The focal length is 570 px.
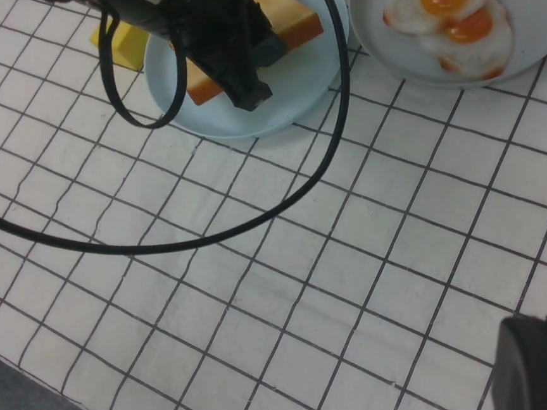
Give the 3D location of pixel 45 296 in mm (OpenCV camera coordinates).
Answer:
(-192, 78, 499)

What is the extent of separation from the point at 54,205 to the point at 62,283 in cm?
7.6

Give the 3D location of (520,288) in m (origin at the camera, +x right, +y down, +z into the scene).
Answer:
(0.168, 0.057, 0.383)

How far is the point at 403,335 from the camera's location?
395 millimetres

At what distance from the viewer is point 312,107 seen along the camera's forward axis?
0.487m

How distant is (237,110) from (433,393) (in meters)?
0.282

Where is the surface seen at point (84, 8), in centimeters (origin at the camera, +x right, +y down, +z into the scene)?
(-19.4, -20.3, 61.6)

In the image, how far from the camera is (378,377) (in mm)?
390

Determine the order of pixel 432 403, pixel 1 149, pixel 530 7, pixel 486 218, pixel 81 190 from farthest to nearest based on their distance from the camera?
pixel 1 149 → pixel 81 190 → pixel 530 7 → pixel 486 218 → pixel 432 403

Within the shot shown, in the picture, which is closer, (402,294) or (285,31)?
(402,294)

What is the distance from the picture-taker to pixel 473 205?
0.414 m

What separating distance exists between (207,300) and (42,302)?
151 mm

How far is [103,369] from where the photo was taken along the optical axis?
1.499 ft

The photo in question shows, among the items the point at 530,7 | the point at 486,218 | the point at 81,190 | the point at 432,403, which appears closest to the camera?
the point at 432,403

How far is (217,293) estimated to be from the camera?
0.450 m

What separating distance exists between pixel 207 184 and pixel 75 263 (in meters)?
0.132

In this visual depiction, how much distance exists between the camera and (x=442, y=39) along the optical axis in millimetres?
463

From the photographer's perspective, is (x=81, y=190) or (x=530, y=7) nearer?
(x=530, y=7)

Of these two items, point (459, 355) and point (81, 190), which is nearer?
point (459, 355)

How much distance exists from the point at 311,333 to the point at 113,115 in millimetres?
284

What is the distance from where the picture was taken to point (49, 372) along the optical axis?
47.1cm

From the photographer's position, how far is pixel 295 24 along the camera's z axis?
0.457m

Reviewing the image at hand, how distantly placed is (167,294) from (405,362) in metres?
0.194
